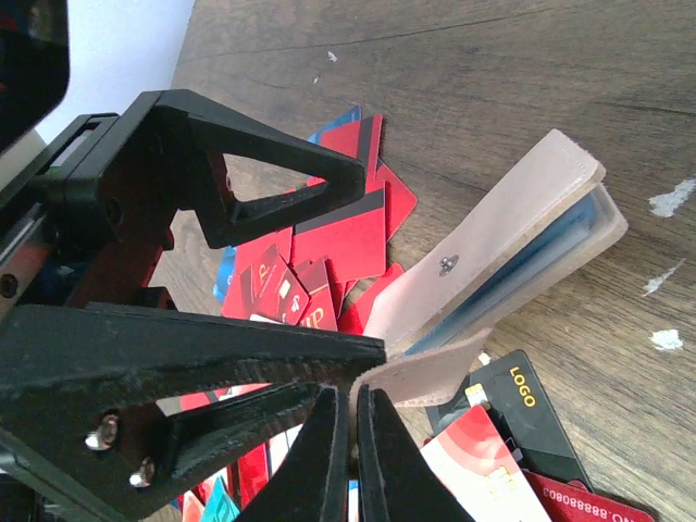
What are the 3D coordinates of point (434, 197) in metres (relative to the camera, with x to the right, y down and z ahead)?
(0.044, -0.031, 0.209)

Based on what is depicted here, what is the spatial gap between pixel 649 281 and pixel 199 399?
0.329 m

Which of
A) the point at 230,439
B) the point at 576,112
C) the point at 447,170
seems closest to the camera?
the point at 230,439

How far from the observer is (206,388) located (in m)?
0.089

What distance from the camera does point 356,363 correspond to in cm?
10.0

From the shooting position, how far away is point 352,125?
0.264 meters

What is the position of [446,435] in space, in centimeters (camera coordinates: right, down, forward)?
(4.3, 7.4, 17.9)

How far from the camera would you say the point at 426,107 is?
0.731ft

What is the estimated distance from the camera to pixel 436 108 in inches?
8.56

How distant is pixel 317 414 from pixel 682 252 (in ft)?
0.417

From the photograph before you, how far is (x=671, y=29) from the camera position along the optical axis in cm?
14.4

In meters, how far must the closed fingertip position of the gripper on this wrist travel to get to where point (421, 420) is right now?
0.110

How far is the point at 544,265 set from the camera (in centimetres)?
10.5

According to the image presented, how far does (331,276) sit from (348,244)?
0.022m

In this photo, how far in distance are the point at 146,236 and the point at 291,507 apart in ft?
0.386

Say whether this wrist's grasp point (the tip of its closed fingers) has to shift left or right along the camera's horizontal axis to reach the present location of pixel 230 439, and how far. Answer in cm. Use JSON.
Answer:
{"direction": "left", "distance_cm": 3.2}

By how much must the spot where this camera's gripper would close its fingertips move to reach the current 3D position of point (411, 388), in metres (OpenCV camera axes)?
(0.016, -0.001, 0.016)

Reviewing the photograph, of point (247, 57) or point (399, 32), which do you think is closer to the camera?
point (399, 32)

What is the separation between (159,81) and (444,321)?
2.187 ft

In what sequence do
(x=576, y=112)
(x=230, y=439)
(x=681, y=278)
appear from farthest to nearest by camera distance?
(x=576, y=112), (x=681, y=278), (x=230, y=439)

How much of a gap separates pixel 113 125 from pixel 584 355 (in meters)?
0.176

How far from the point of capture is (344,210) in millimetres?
254

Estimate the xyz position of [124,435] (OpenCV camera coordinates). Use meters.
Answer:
(-0.051, 0.040, 0.097)

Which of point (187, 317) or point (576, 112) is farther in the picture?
point (576, 112)

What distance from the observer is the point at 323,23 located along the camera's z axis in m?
0.314

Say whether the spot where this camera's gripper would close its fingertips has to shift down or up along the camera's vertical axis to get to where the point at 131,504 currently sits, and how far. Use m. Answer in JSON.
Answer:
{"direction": "down", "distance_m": 0.025}

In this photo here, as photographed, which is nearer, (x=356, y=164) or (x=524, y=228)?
(x=524, y=228)
